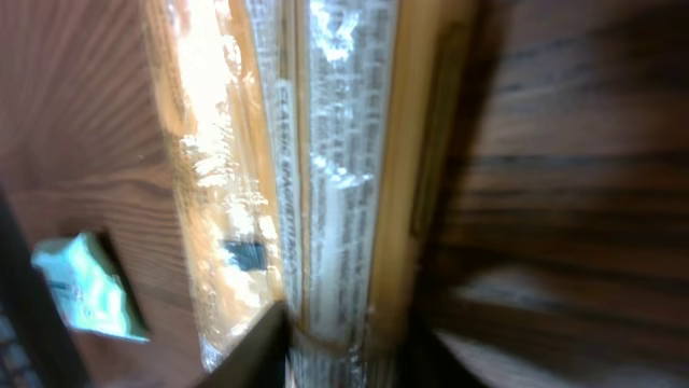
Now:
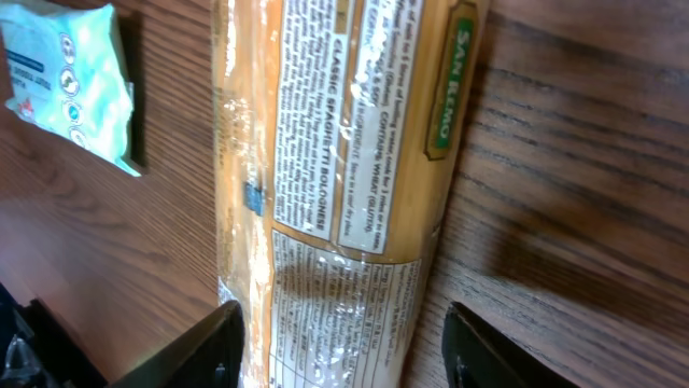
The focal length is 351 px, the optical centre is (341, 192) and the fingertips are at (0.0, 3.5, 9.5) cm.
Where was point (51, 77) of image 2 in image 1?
[70, 290]
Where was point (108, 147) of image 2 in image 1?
[119, 326]
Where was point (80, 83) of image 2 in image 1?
[83, 289]
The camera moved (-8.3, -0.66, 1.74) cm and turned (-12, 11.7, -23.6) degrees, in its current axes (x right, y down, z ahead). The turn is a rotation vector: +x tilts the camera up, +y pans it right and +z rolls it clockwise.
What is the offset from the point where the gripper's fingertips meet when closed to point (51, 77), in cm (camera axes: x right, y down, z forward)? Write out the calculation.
Match in image 1: (70, 290)
Lens distortion: small
Without the rotation = (70, 290) rotated by (12, -11.7, 23.6) degrees = (-71, 72)
Shift in x = -71 - 51 = -122 px
Pixels from centre = -71 - 341 = -412 px
Depth = (focal length · move right - pixels from centre · move ahead) / shift = (351 · (-8.3) - (-412) · 1.74) / (-122) = (-2913.3 - (-716.88)) / (-122) = -2196.42 / (-122) = 18.0 cm
Right of the camera ≈ -15.1 cm
Down from the camera ≈ -6.0 cm
Offset = (right, down, depth) - fingertips = (-15.1, -6.0, 18.0) - (0.0, 3.5, 9.5) = (-15.1, -9.5, 8.5) cm
Between the fingers? no
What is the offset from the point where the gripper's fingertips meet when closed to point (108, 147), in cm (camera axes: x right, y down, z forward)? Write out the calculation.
Match in image 1: (119, 326)
Lens distortion: small
Without the rotation = (119, 326) rotated by (12, -11.7, 23.6) degrees = (-14, 137)
Shift in x = -14 - 108 = -122 px
Pixels from centre = -14 - 341 = -355 px
Depth = (focal length · move right - pixels from centre · move ahead) / shift = (351 · (-8.3) - (-355) · 1.74) / (-122) = (-2913.3 - (-617.7)) / (-122) = -2295.6 / (-122) = 18.8 cm
Right of the camera ≈ -12.7 cm
Down from the camera ≈ -2.5 cm
Offset = (right, down, depth) - fingertips = (-12.7, -2.5, 18.8) - (0.0, 3.5, 9.5) = (-12.7, -6.0, 9.3) cm
Between the fingers? no
